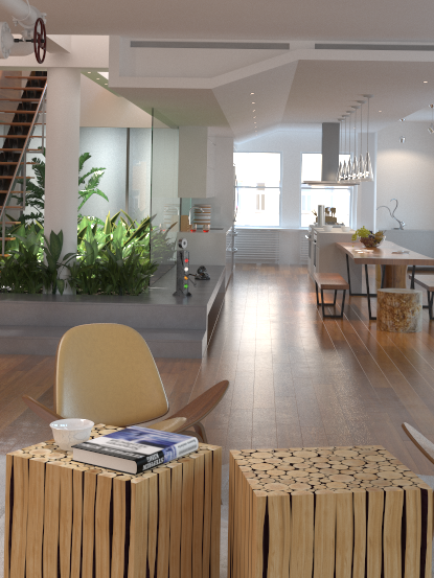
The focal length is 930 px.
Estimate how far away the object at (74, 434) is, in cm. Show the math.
Endpoints: (50, 426), (93, 426)
Real size ≈ 15.1 cm
Apparent size = 93 - 50 = 43 px
Depth = focal length * real size / apparent size = 930 * 15.1 / 43 = 326.6 cm
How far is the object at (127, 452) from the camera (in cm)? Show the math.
Endpoints: (72, 452), (198, 442)
Real size ≈ 42.5 cm
Apparent size = sqrt((198 - 72)^2 + (452 - 442)^2) = 126 px
Depth = focal length * real size / apparent size = 930 * 42.5 / 126 = 313.7 cm
